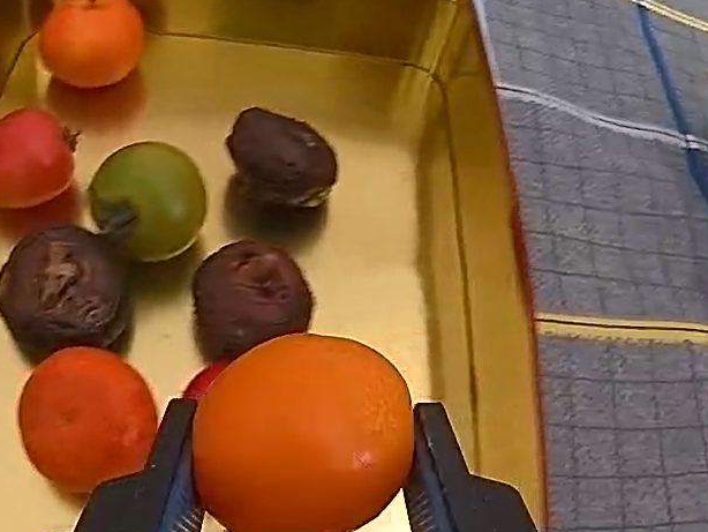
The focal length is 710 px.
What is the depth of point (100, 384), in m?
0.17
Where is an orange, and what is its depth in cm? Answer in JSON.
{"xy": [301, 441], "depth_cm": 9.6}
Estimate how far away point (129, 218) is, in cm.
20.0
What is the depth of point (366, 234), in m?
0.24
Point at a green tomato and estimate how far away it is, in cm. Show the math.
Pixel: (148, 196)
Edge pixels: (104, 160), (197, 236)
Size in the image = √((197 - 104)² + (236 - 160)²) = 120 px
Real size ≈ 3.6 cm
Depth = focal length · real size / size in the image = 710 · 3.6 / 120 = 21.3 cm
